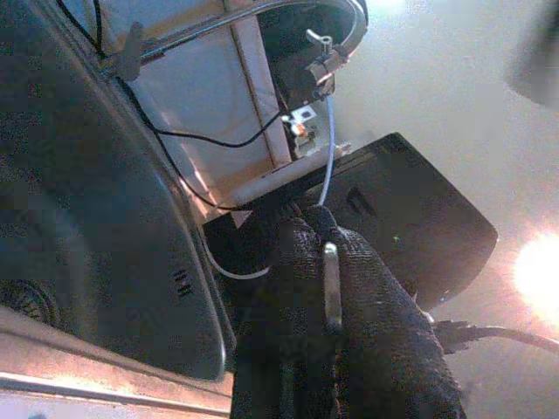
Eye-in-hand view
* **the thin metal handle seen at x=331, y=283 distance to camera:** 7.1 cm
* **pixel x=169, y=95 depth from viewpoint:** 57.6 cm
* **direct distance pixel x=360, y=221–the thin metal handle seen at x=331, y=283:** 53.4 cm
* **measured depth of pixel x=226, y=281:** 58.2 cm
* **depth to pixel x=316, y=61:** 35.7 cm
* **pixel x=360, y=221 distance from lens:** 59.1 cm
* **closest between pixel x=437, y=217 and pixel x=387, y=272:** pixel x=387, y=272
